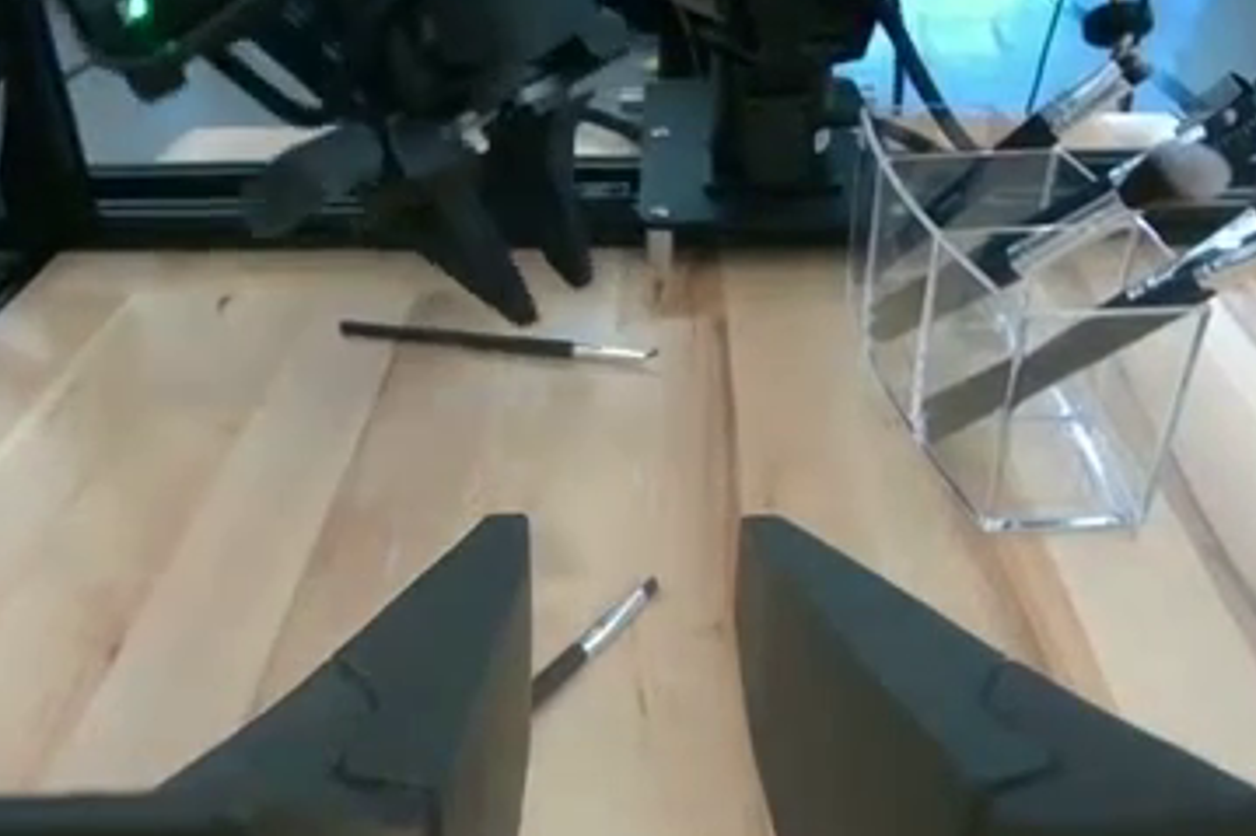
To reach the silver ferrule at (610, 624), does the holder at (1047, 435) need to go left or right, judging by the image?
left
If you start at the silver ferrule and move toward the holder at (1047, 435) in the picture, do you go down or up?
up
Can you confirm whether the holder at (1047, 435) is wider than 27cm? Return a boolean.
false
